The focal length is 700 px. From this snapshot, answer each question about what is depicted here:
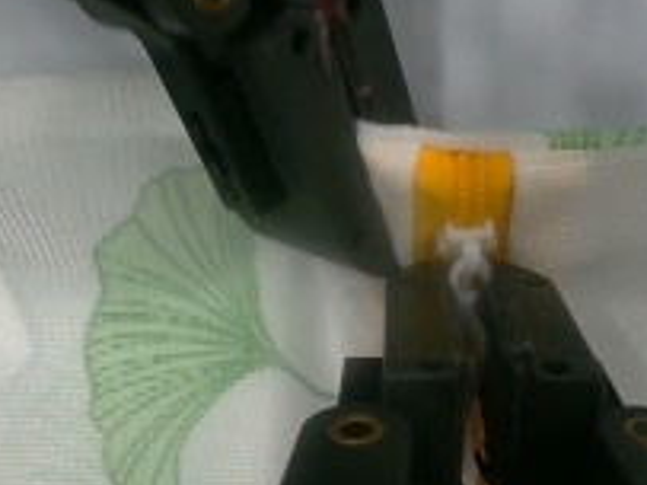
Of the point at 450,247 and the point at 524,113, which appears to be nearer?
the point at 450,247

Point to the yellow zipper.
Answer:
(463, 186)

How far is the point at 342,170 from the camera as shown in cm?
9.5

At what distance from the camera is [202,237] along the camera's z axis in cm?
12.4

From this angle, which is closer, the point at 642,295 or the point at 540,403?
the point at 540,403

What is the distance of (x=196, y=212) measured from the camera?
124 mm

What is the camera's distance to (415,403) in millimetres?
70

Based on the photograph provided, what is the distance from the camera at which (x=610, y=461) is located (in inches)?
2.39

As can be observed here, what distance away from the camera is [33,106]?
12.5 cm

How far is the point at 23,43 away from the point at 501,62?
8.6 centimetres

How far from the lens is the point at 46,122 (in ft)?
0.410

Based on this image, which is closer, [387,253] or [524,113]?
[387,253]

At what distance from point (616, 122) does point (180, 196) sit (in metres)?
0.080

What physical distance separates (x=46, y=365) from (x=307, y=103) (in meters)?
0.069

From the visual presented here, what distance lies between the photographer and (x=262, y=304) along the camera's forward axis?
0.401 feet

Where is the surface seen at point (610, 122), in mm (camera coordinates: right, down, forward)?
(53, -22, 125)

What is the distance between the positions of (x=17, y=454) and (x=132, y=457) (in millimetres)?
20

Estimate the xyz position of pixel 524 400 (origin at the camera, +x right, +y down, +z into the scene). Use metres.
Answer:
(0.020, 0.016, 0.067)
